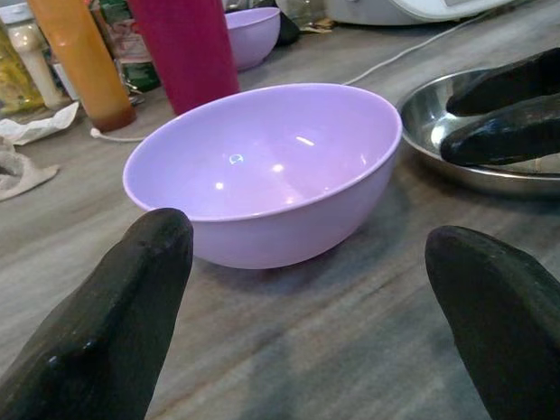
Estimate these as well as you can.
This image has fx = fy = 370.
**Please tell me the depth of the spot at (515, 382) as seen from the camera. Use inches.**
2.6 inches

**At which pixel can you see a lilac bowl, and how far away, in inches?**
(265, 165), 10.0 inches

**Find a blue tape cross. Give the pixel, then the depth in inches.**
This image doesn't seem to have a blue tape cross in it.

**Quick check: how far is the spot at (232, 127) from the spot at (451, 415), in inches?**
8.0 inches

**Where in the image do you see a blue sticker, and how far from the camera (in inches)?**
I can't answer that: there isn't a blue sticker in the photo.

